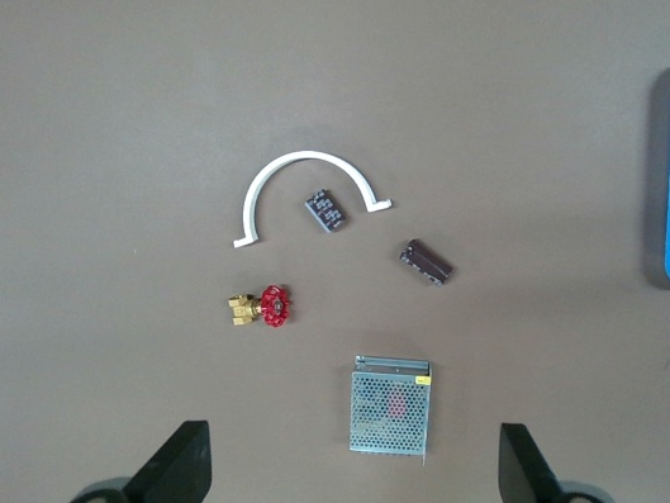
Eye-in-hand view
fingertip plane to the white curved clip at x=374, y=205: 43.3 cm.
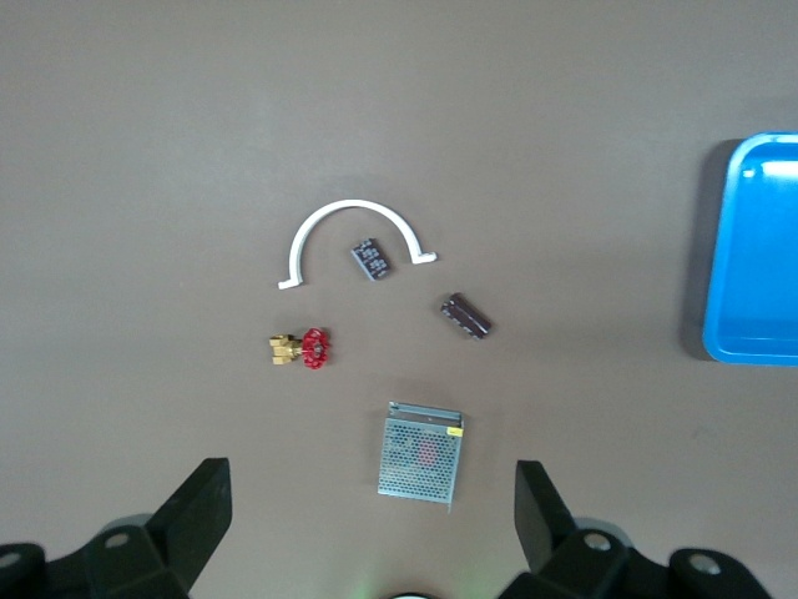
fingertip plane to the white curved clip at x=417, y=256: 43.1 cm.
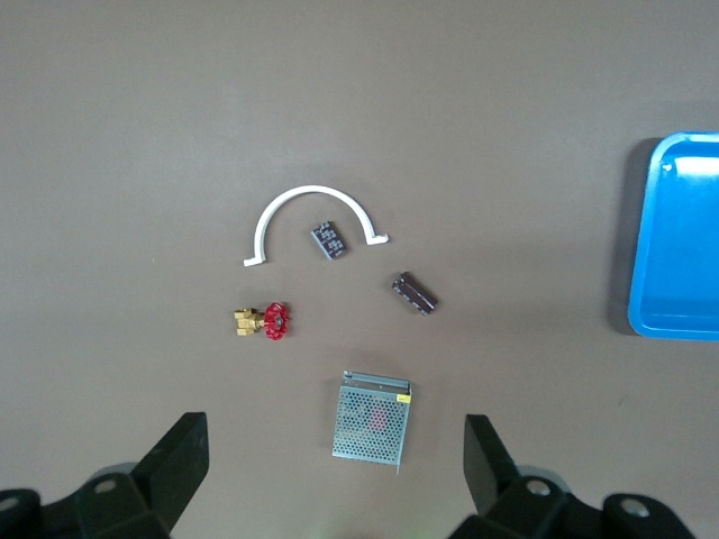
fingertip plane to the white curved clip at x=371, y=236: 42.5 cm.
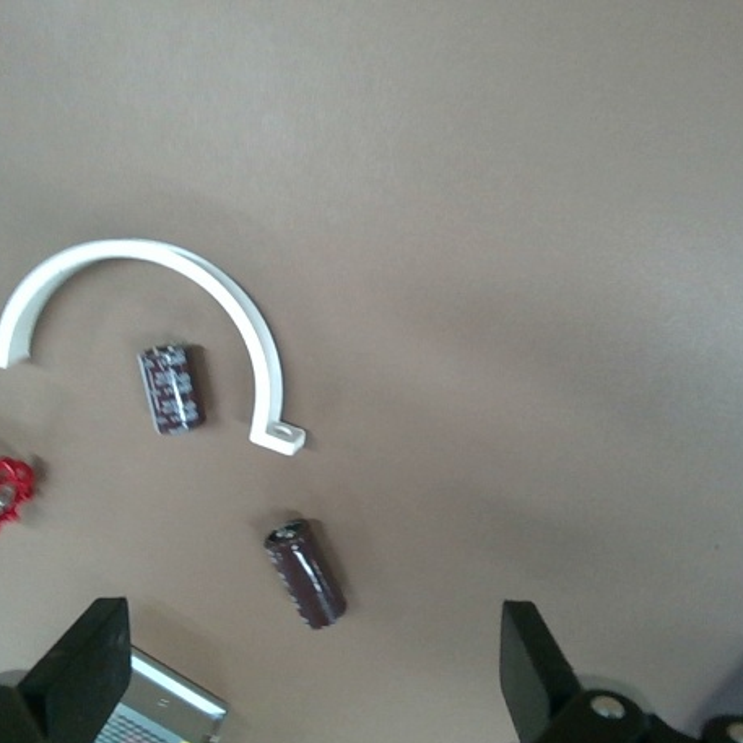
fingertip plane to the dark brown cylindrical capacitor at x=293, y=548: 20.8 cm.
